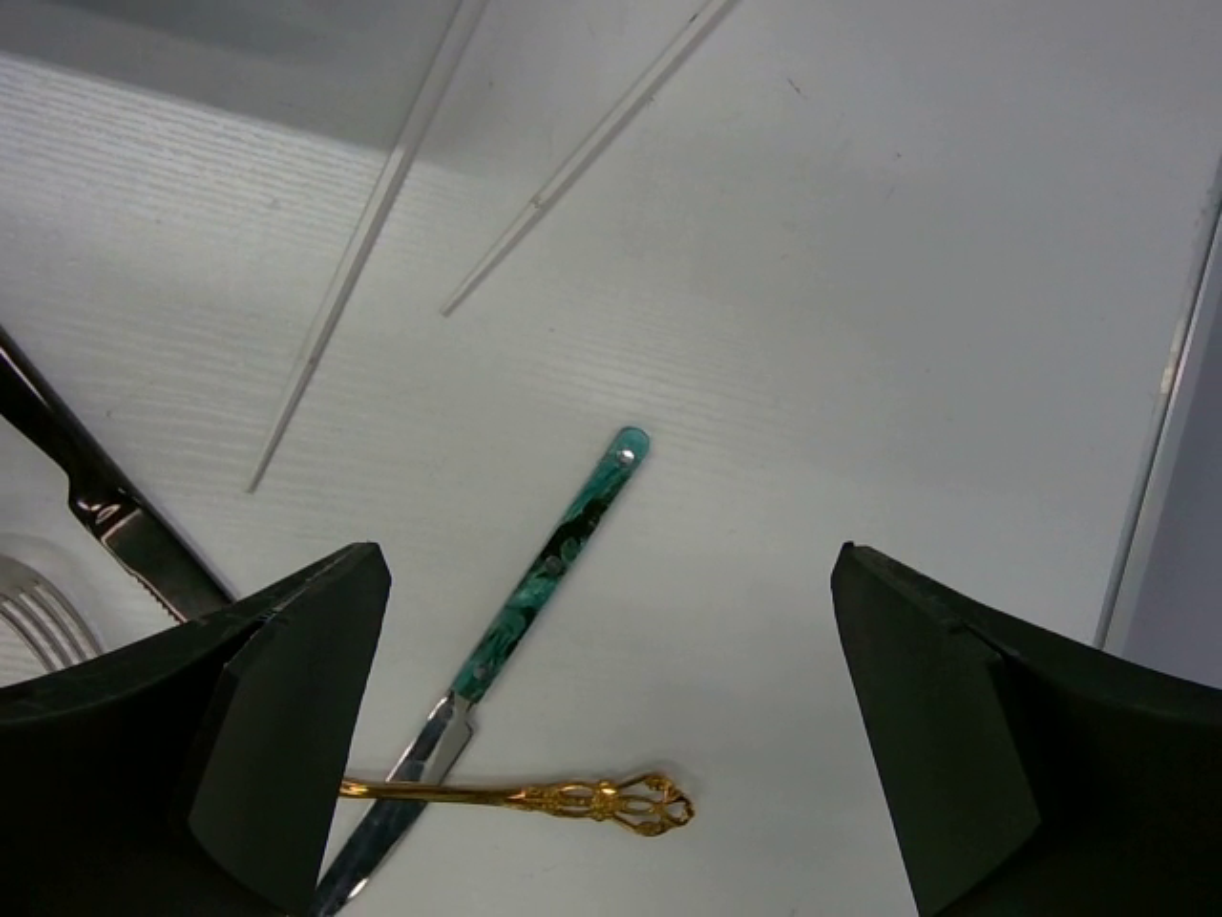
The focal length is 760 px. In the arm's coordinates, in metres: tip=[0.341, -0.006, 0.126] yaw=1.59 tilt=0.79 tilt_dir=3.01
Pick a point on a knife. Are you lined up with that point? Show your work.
Knife: pixel (107, 505)
Where the gripper would land, going straight down: (558, 486)
Error right in the image ≈ -0.153 m
Error up in the image ≈ -0.003 m
Image right, in the arm's axes = (cos(yaw), sin(yaw)) = (cos(1.59), sin(1.59)) = (-0.019, 1.000)
Image up, in the arm's axes = (-sin(yaw), cos(yaw)) = (-1.000, -0.019)
Move = error right × image right + error up × image up = -0.153 × (-0.019, 1.000) + (-0.003) × (-1.000, -0.019) = (0.006, -0.153) m
New position = tip + move = (0.341, -0.006) + (0.006, -0.153) = (0.347, -0.159) m
Length of the move = √(0.006² + (-0.153)²) = 0.153 m
Lined up (within 0.02 m)? 0.153 ≥ 0.02, so no
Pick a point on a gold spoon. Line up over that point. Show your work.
Gold spoon: pixel (646, 803)
Where the gripper would land, going straight down: (558, 486)
Error right in the image ≈ 0.033 m
Error up in the image ≈ -0.123 m
Image right, in the arm's axes = (cos(yaw), sin(yaw)) = (cos(1.59), sin(1.59)) = (-0.019, 1.000)
Image up, in the arm's axes = (-sin(yaw), cos(yaw)) = (-1.000, -0.019)
Move = error right × image right + error up × image up = 0.033 × (-0.019, 1.000) + (-0.123) × (-1.000, -0.019) = (0.122, 0.035) m
New position = tip + move = (0.341, -0.006) + (0.122, 0.035) = (0.463, 0.029) m
Length of the move = √(0.122² + 0.035²) = 0.127 m
Lined up already (within 0.02 m)? 0.127 ≥ 0.02, so no
